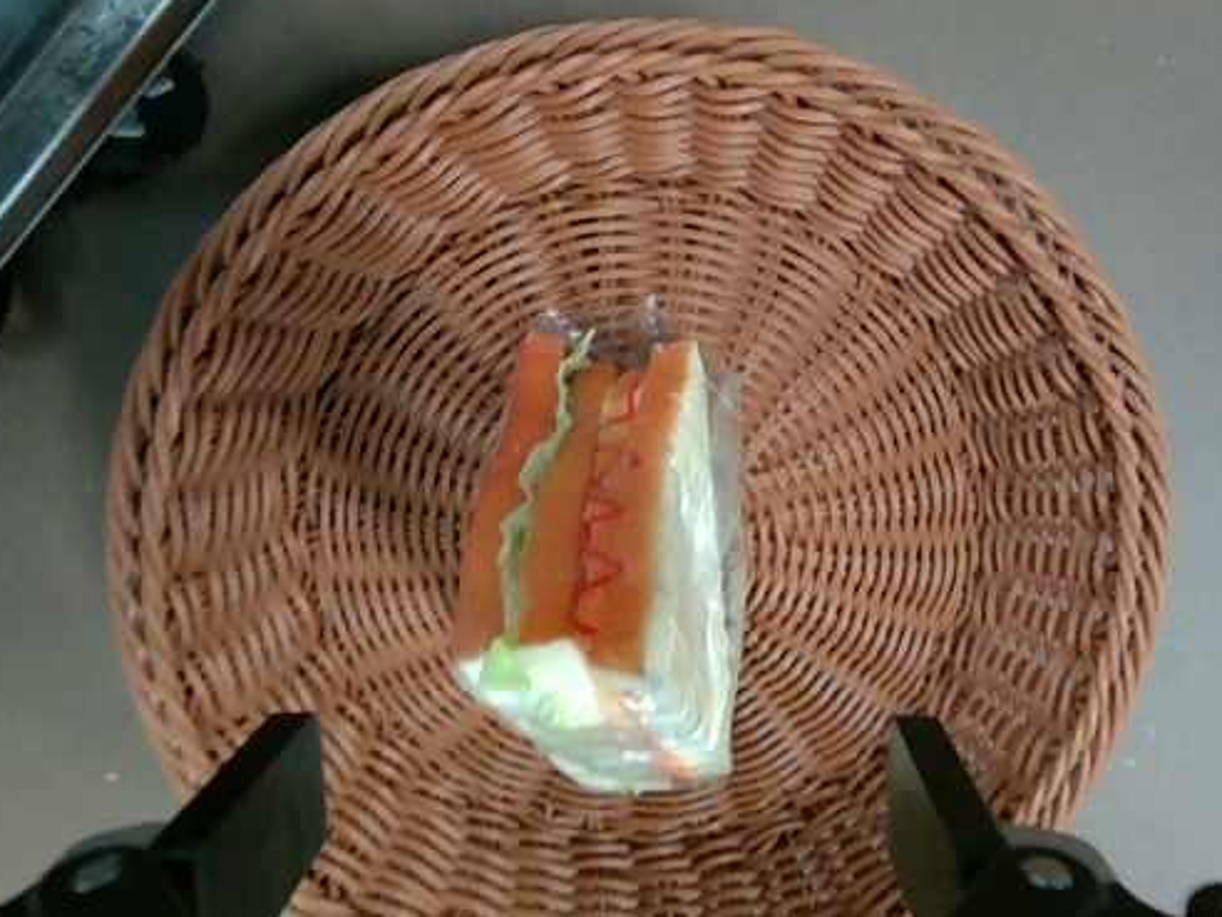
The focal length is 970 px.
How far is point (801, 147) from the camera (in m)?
0.264
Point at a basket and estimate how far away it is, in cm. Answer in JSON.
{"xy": [927, 314], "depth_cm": 30.0}
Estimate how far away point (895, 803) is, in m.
0.141
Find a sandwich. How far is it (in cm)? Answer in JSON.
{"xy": [607, 565], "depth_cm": 20.0}
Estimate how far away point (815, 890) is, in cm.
30.8
